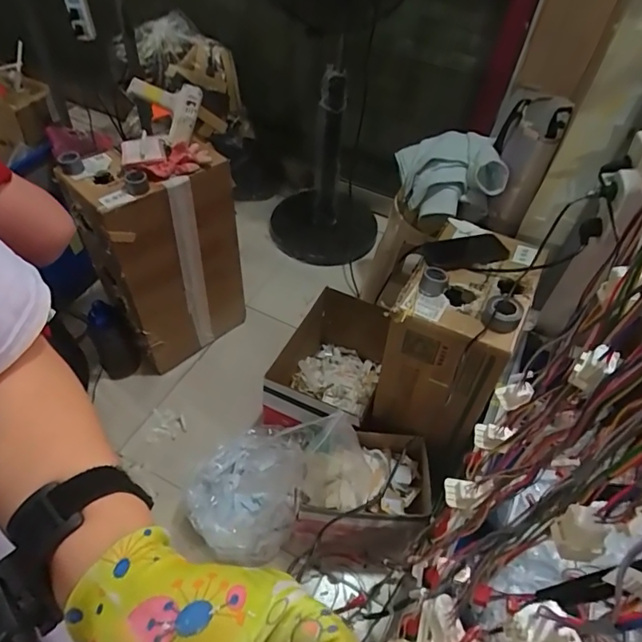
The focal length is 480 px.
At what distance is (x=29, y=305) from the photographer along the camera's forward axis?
0.949ft

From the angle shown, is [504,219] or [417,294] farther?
[504,219]

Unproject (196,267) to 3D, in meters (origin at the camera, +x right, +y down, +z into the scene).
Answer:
(-0.324, -0.139, 1.246)

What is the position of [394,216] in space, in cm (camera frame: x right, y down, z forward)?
(20.8, -29.4, 134.7)

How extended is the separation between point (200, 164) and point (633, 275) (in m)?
0.965

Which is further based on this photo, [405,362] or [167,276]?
[167,276]

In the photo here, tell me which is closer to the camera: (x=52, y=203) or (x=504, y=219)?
(x=52, y=203)

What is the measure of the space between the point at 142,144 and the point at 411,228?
2.331 feet

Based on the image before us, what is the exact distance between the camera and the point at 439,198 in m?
1.208

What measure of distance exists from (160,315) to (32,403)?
980mm

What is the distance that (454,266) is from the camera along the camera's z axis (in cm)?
96.1

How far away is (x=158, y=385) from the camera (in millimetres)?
1396

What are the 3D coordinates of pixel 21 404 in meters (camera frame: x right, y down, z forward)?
(-0.175, 0.049, 0.279)

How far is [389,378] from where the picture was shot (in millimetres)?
1035

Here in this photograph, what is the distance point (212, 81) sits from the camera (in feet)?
5.667

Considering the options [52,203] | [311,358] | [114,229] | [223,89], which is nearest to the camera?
[52,203]

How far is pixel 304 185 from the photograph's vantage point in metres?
2.151

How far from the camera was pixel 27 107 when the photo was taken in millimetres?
1785

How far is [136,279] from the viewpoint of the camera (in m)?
1.111

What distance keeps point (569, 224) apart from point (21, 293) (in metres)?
1.063

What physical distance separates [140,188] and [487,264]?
0.742 meters

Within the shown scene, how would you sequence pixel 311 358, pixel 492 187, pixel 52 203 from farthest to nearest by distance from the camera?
pixel 311 358 → pixel 492 187 → pixel 52 203

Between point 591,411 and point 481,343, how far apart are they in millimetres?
507
